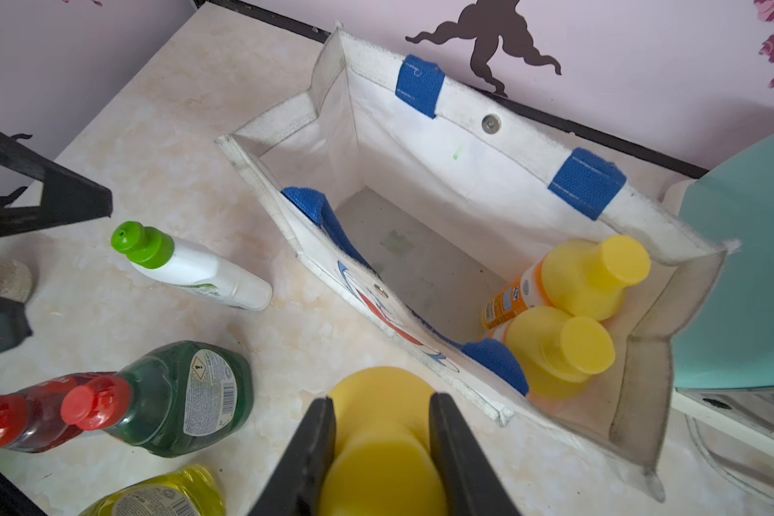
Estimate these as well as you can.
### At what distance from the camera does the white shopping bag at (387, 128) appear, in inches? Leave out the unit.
13.1

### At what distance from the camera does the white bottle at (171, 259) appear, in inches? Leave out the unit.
11.2

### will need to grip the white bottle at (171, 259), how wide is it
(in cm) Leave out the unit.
4.2

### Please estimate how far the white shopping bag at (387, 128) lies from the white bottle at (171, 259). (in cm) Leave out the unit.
22.6

